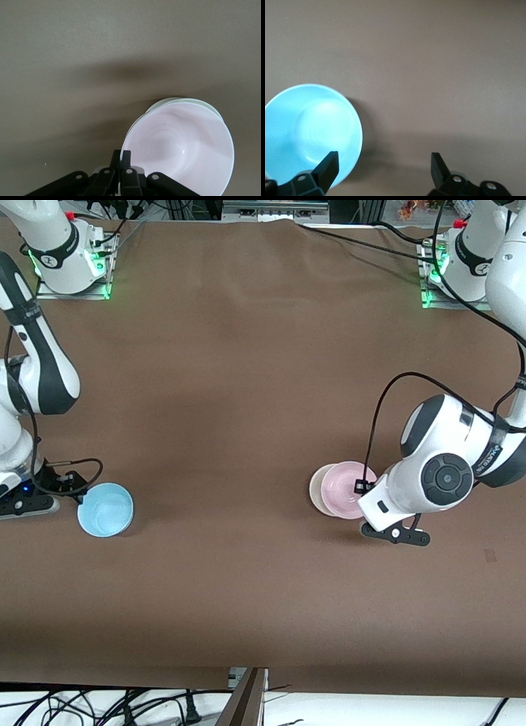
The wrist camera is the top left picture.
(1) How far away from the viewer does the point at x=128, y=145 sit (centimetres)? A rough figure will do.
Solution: 19 cm
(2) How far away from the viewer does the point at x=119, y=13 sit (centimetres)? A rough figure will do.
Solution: 19 cm
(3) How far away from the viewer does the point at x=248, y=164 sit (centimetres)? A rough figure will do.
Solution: 28 cm
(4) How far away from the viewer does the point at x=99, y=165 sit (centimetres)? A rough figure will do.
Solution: 25 cm
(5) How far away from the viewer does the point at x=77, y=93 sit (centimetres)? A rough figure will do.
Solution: 21 cm
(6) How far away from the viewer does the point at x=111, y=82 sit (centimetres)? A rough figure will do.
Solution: 21 cm
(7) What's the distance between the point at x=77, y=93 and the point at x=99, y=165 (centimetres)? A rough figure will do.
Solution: 12 cm
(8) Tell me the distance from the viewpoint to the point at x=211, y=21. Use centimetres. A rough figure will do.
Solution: 20 cm
